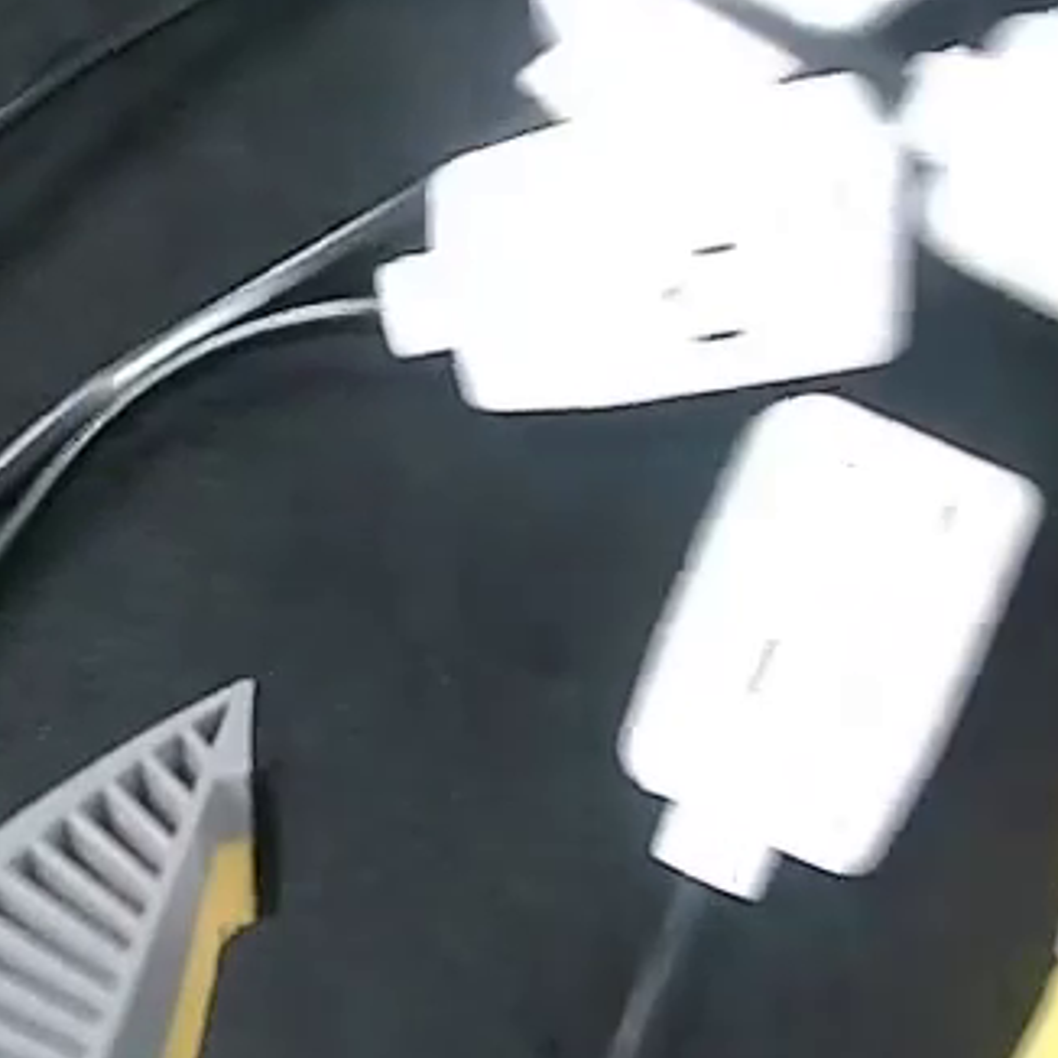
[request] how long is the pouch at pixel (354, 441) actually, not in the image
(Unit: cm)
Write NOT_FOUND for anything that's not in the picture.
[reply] NOT_FOUND
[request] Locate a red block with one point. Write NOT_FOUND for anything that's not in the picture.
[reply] NOT_FOUND
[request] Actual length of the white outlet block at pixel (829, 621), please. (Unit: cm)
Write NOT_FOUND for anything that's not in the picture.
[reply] about 6.2 cm
